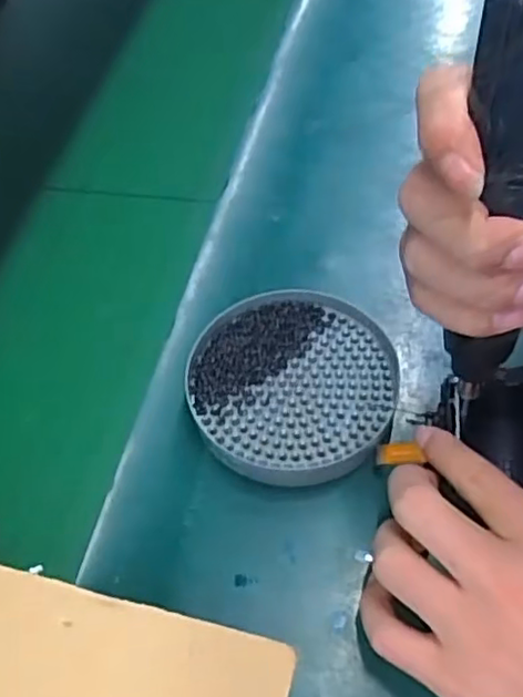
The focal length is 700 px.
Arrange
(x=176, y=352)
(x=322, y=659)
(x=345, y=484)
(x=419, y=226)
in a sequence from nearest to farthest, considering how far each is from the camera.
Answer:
(x=419, y=226)
(x=322, y=659)
(x=345, y=484)
(x=176, y=352)

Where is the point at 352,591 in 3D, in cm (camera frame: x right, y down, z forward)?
(4.4, 11.6, 32.4)

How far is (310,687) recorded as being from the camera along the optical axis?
0.983ft

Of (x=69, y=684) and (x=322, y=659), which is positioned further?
(x=322, y=659)

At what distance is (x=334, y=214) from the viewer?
0.472 meters

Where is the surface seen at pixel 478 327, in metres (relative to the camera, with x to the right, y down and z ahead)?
(0.083, -0.008, 0.264)

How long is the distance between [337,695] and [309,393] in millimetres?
151

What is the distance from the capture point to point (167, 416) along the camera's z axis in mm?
378

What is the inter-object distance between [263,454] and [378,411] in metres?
0.066

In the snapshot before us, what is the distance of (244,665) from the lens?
10.14 inches

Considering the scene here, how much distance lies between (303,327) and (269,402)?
0.052 meters

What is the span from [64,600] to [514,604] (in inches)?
7.07

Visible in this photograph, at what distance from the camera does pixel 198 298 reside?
0.424 meters

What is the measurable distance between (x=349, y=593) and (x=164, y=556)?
91 mm

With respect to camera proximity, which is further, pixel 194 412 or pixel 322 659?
pixel 194 412

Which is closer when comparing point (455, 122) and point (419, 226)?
point (455, 122)

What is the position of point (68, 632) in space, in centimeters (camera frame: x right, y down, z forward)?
(-7.7, 11.4, 27.6)

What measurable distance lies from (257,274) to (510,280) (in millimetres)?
215

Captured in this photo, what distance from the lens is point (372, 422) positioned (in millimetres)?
364

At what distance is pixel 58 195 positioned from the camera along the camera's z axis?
524 mm

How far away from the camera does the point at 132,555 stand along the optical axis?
0.336 m

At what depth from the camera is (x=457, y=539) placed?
272 millimetres

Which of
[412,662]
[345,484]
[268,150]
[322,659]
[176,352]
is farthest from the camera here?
[268,150]
